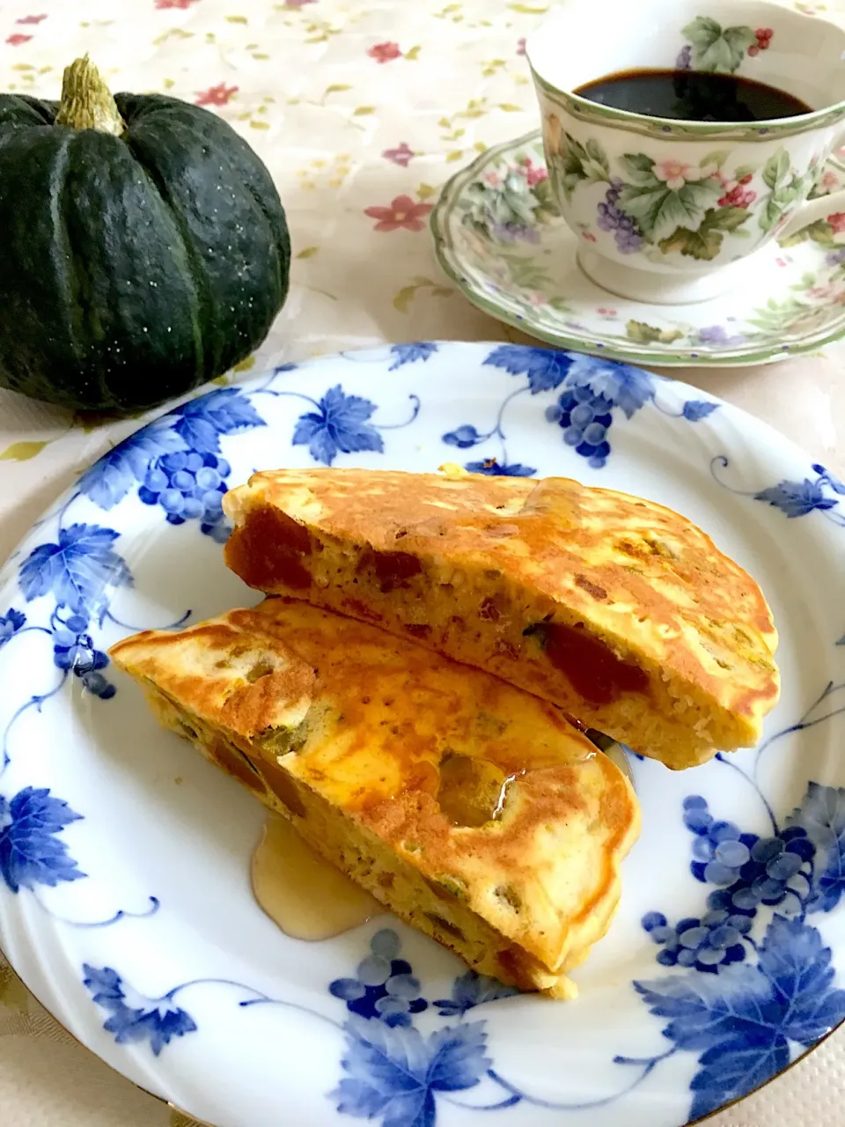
Q1. Measure longest side of the black coffee.
A1. 7.3 cm.

Q2. Measure longest side of the golden browned pancake at [530, 591].
A2. 13.8 cm.

Q3. Camera distance of the golden browned pancake at [530, 591]?
A3. 30.6 cm.

Q4. Can I get the width of the pumpkin stem?
A4. 1.7 cm.

Q5. Which is nearer in depth, the syrup drizzle at [304, 887] or the black coffee?
A5. The syrup drizzle.

